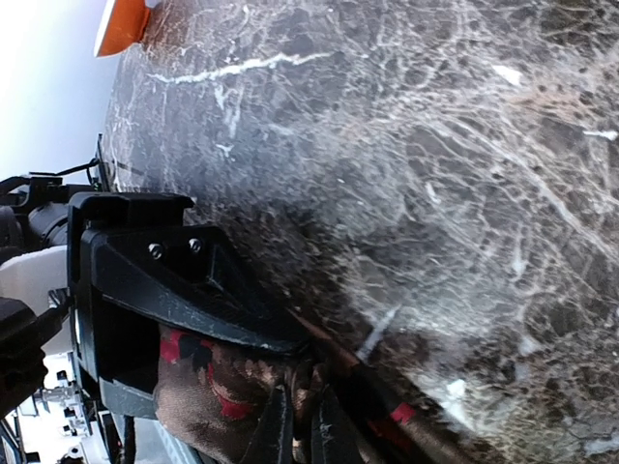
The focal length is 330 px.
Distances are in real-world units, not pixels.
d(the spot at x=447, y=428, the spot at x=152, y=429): 34 cm
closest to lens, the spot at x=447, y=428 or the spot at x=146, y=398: the spot at x=447, y=428
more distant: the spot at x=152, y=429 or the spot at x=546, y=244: the spot at x=152, y=429
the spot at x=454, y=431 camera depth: 8 cm
